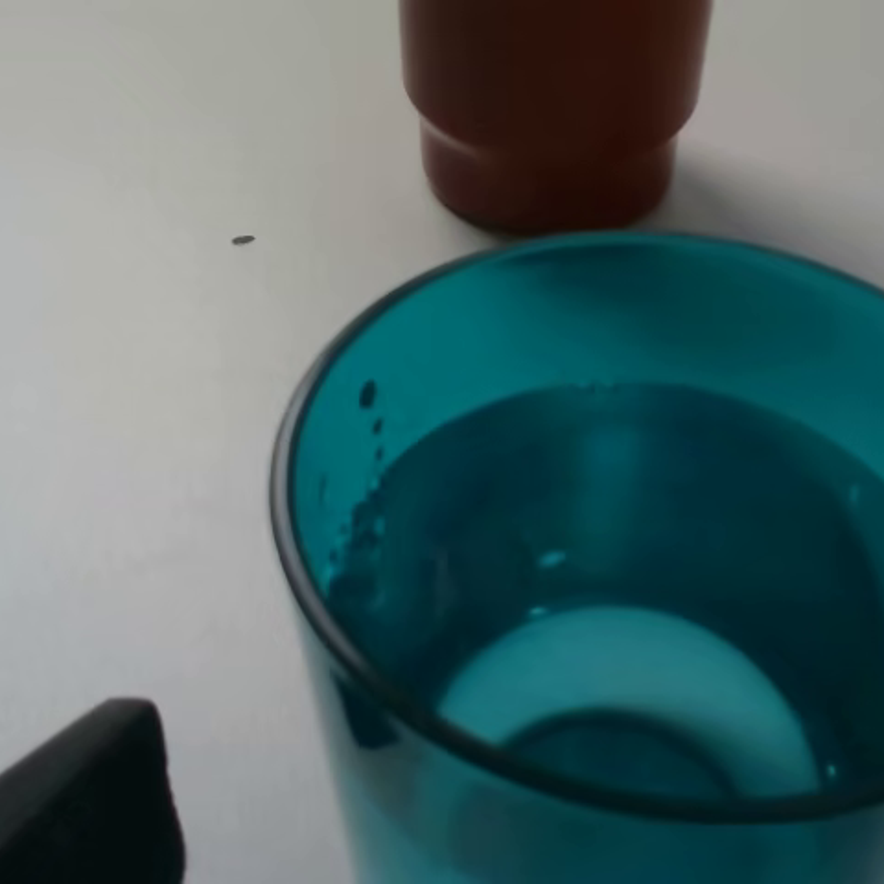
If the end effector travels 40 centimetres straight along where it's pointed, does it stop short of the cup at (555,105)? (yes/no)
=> No
